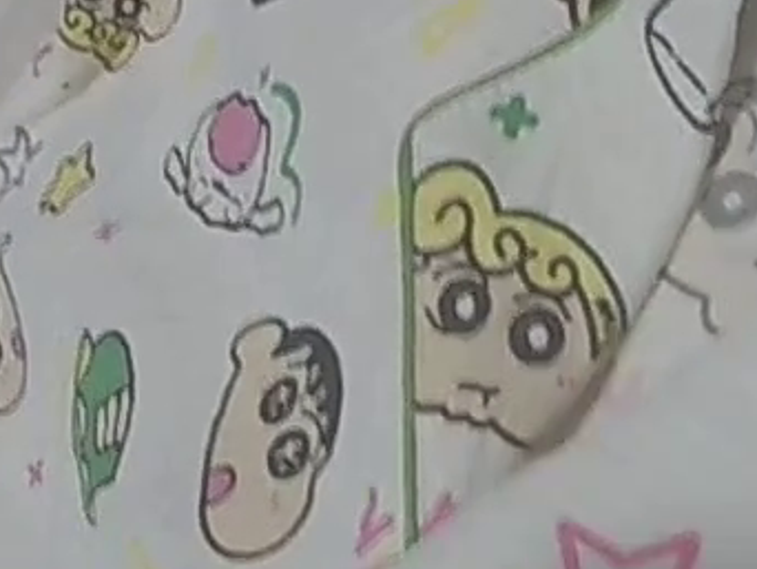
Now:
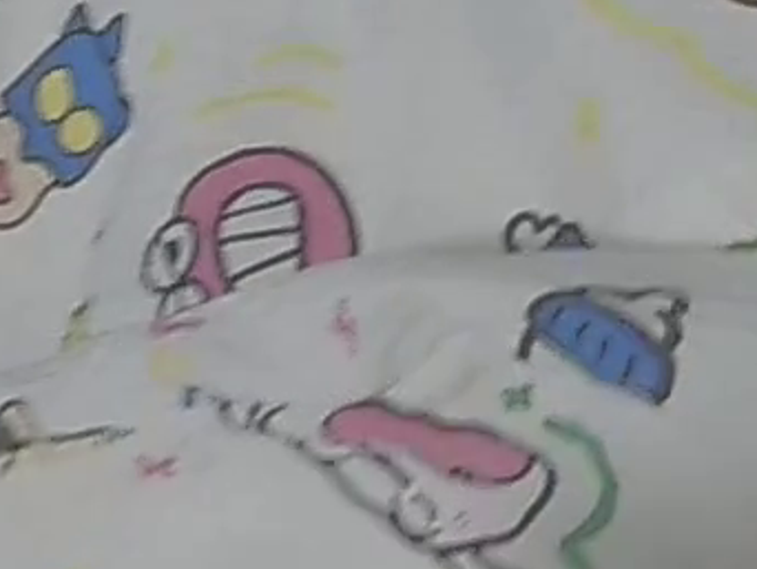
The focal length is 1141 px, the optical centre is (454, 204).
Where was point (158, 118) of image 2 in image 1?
out of view
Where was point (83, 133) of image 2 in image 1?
out of view
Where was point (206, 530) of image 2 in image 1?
out of view
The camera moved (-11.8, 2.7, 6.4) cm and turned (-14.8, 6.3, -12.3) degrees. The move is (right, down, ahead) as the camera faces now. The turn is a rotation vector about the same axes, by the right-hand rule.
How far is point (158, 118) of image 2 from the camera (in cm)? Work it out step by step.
Same point in image 1: out of view, so can't triangulate
Depth ≈ 23.6 cm
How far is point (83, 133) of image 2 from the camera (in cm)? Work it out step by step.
Same point in image 1: out of view, so can't triangulate
Depth ≈ 24.9 cm
